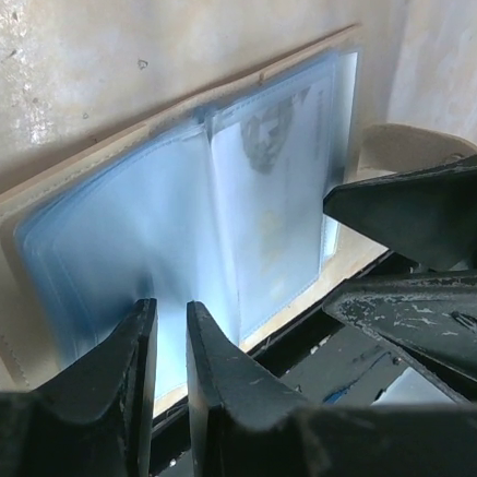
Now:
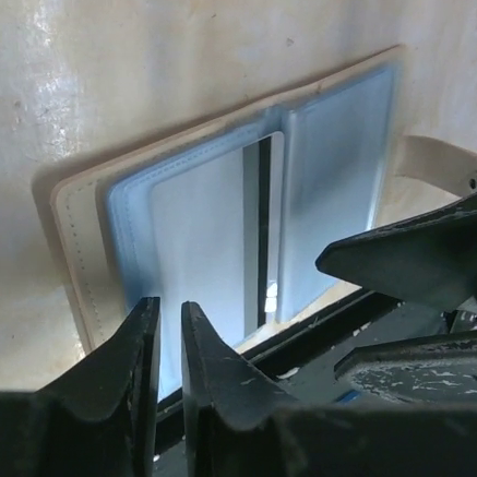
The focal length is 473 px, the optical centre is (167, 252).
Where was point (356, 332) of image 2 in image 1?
[314, 349]
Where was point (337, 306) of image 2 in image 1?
[285, 327]
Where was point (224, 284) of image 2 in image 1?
hidden
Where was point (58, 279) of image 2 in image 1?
out of view
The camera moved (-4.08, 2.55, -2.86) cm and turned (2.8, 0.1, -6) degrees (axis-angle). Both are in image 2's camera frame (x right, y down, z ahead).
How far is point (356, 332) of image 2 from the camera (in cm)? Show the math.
Match in image 1: (314, 349)
Lens distortion: small
Corrected for the turn = (314, 349) rotated by (-2.8, -0.1, 6) degrees = (303, 388)
Shift in y = 388 - 332 = 56 px
Pixels from centre = 388 - 252 = 136 px
Depth = (focal length · move down - pixels from centre · move ahead) / shift = (473 · 2.55 - 136 · (-2.86)) / 56 = (1206.15 - (-388.96)) / 56 = 1595.11 / 56 = 28.5 cm
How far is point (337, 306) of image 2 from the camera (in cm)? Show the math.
Match in image 1: (285, 327)
Lens distortion: small
Corrected for the turn = (285, 327) rotated by (-2.8, -0.1, 6) degrees = (275, 363)
Shift in x = 275 - 337 = -62 px
Pixels from centre = 275 - 167 = 108 px
Depth = (focal length · move right - pixels from centre · move ahead) / shift = (473 · (-4.08) - 108 · (-2.86)) / (-62) = (-1929.84 - (-308.88)) / (-62) = -1620.96 / (-62) = 26.1 cm
